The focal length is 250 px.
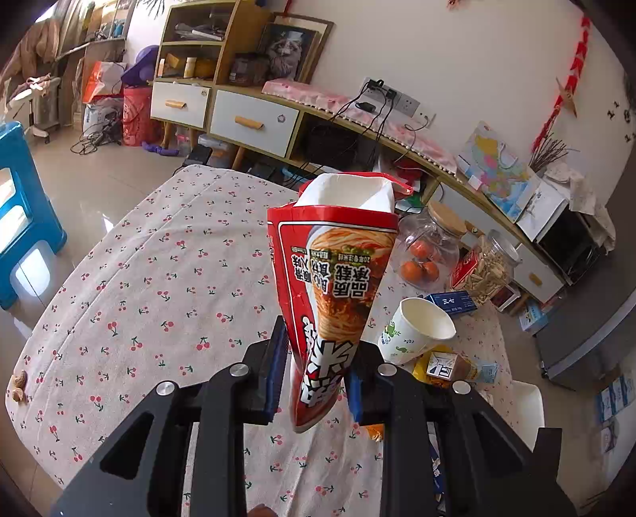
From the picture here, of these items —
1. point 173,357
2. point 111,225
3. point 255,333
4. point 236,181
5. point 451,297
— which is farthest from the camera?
point 111,225

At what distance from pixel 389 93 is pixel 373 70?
0.136 meters

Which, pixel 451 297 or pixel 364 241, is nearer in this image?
pixel 364 241

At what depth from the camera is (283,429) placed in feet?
0.633

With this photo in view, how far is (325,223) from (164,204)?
398mm

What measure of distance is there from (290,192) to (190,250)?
240mm

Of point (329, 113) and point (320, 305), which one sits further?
point (329, 113)

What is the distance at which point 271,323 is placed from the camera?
0.897ft

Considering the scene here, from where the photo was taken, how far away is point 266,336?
261 mm

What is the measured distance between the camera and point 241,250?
33.3cm

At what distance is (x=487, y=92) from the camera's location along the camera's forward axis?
70.0cm

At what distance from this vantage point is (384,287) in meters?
0.385

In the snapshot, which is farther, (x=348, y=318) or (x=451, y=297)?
(x=451, y=297)

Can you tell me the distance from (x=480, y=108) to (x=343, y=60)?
64.6 centimetres

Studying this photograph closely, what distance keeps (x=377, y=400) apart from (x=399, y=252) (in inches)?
14.33

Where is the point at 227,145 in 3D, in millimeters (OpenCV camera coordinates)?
(-383, -487, 925)

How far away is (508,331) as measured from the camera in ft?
3.191

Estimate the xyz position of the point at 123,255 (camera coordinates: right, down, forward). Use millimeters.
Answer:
(-264, -5, 256)

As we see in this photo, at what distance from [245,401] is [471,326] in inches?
18.44

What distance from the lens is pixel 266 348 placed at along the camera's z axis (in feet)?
0.294

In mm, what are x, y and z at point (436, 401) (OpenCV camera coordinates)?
(38, 46, 63)

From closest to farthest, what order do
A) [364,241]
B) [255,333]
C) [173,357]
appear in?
[364,241], [173,357], [255,333]

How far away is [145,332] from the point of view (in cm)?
20.7
